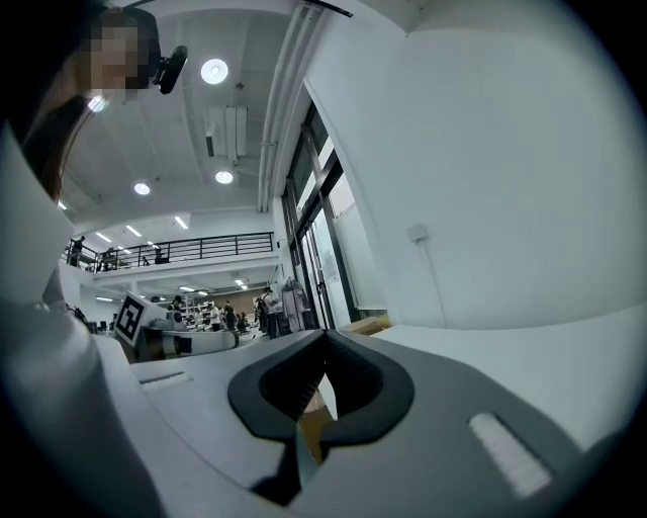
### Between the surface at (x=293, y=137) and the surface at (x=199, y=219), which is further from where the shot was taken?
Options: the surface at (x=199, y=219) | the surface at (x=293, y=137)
the surface at (x=199, y=219)

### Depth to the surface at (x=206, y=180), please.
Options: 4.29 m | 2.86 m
4.29 m

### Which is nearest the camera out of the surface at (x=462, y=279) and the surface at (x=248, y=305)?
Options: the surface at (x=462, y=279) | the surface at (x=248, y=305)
the surface at (x=462, y=279)

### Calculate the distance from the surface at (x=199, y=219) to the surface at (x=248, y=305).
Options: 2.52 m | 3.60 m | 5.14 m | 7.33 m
3.60 m

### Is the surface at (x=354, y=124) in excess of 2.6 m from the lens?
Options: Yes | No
No

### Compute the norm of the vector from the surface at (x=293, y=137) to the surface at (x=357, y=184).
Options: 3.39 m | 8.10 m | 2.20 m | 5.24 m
3.39 m

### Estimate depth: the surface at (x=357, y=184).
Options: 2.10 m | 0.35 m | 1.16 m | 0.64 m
1.16 m

